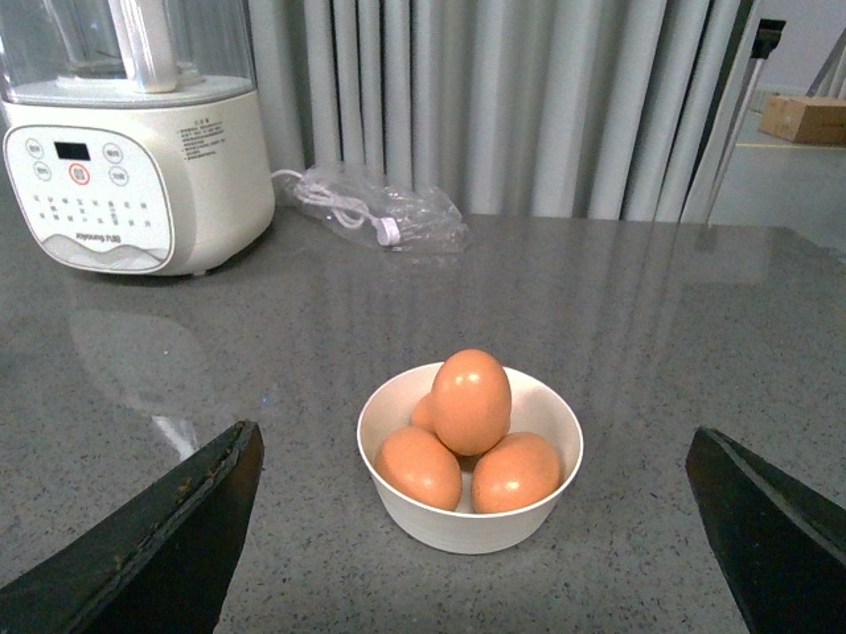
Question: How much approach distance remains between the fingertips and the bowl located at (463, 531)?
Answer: 8.9 cm

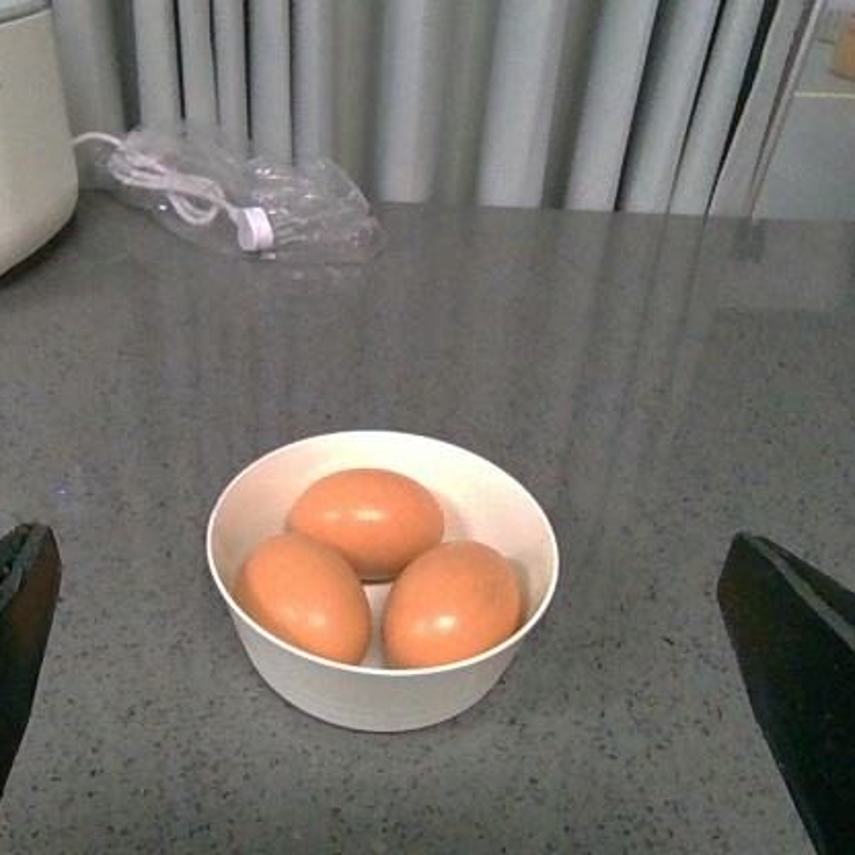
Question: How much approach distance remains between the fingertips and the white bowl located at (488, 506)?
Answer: 16.7 cm

